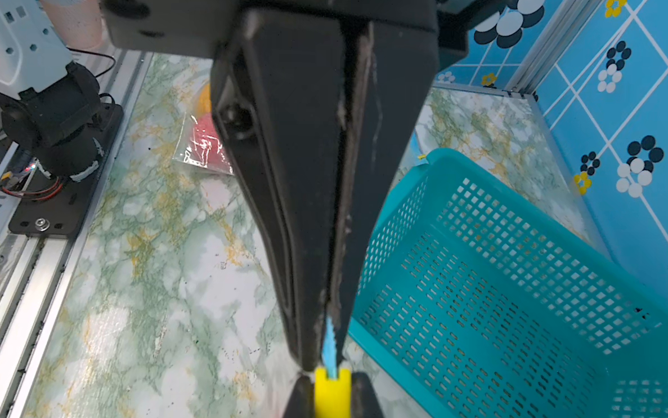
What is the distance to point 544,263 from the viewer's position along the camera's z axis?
489 millimetres

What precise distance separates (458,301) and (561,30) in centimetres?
47.7

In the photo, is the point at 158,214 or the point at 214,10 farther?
the point at 158,214

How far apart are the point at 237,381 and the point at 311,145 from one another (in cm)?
37.4

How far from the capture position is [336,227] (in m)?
0.095

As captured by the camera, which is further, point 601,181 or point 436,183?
point 601,181

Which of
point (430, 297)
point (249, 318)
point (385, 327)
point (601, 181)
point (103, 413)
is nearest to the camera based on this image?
point (103, 413)

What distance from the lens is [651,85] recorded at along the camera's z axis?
0.531 metres

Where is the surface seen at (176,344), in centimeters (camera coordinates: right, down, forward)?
(-16.6, 13.2, 40.1)

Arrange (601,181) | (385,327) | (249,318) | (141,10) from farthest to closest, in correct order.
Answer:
1. (601,181)
2. (385,327)
3. (249,318)
4. (141,10)

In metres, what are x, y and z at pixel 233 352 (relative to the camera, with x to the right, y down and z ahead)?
(-0.107, 0.143, 0.411)

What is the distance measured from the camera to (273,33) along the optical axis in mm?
74

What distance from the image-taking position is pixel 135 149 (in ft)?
1.656

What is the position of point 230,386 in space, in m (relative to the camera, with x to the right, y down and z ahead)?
(-0.106, 0.169, 0.395)

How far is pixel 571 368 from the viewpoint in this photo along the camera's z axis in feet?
1.641

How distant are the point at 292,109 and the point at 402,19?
0.109ft

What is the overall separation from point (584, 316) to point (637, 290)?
0.217ft

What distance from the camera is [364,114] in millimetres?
88

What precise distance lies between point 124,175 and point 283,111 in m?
0.482

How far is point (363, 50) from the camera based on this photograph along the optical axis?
86mm

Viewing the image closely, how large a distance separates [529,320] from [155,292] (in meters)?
0.471

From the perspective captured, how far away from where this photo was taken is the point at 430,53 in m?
0.091

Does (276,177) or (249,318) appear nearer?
(276,177)
